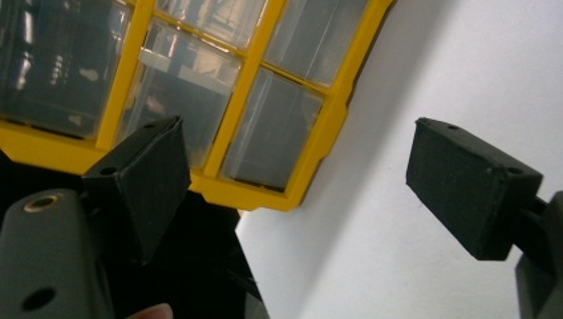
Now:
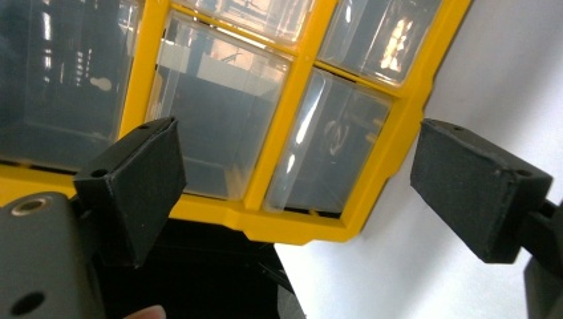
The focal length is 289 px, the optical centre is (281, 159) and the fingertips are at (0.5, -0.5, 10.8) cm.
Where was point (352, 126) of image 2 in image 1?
[291, 116]
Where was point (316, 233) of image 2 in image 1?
[263, 201]
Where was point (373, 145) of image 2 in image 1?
[310, 133]
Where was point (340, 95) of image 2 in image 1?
[281, 90]
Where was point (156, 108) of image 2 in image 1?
[134, 93]
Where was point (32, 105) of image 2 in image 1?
[29, 87]
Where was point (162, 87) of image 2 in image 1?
[141, 77]
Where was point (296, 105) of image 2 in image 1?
[246, 96]
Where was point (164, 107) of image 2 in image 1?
[141, 93]
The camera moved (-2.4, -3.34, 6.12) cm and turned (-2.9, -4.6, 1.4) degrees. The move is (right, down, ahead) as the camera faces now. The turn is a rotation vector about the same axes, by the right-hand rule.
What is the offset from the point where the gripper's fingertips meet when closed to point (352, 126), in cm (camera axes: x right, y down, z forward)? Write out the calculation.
Match in image 1: (291, 116)
Lens distortion: small
Without the rotation = (291, 116) rotated by (2.9, 4.6, -1.4) degrees = (313, 100)
Shift in x = 313 - 352 = -39 px
Pixels from centre = 313 - 281 = 32 px
Depth = (focal length * move right - pixels from centre * move ahead) / shift = (289 * (-2.4) - 32 * 6.12) / (-39) = (-693.6 - 195.84) / (-39) = -889.44 / (-39) = 22.8 cm
Right of the camera = (x - centre x) * depth / focal length = (352 - 281) * 22.8 / 289 = 5.6 cm
Down from the camera = (y - centre y) * depth / focal length = (126 - 159) * 22.8 / 289 = -2.6 cm
Offset = (right, down, depth) - fingertips = (5.6, -2.6, 22.8) - (0.5, -0.5, 10.8) = (5.1, -2.1, 12.0) cm
If I closed now, would that point be between the fingertips? no
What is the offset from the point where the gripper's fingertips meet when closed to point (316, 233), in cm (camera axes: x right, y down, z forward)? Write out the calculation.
Match in image 1: (263, 201)
Lens distortion: small
Without the rotation = (263, 201) rotated by (2.9, 4.6, -1.4) degrees = (287, 186)
Shift in y = 186 - 233 = -47 px
Pixels from centre = 186 - 159 = 27 px
Depth = (focal length * move down - pixels from centre * move ahead) / shift = (289 * (-3.34) - 27 * 6.12) / (-47) = (-965.26 - 165.24) / (-47) = -1130.5 / (-47) = 24.1 cm
Right of the camera = (x - centre x) * depth / focal length = (316 - 281) * 24.1 / 289 = 2.9 cm
Down from the camera = (y - centre y) * depth / focal length = (233 - 159) * 24.1 / 289 = 6.2 cm
Offset = (right, down, depth) - fingertips = (2.9, 6.2, 24.1) - (0.5, -0.5, 10.8) = (2.4, 6.7, 13.3) cm
If I closed now, would that point be between the fingertips? no
